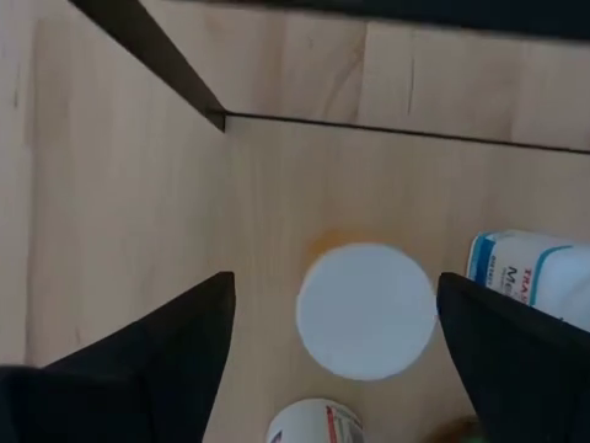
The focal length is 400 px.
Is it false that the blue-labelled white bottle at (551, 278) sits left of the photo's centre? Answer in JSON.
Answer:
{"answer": "yes"}
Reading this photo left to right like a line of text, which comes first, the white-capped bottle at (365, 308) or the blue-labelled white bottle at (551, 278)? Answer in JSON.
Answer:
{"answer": "the white-capped bottle"}
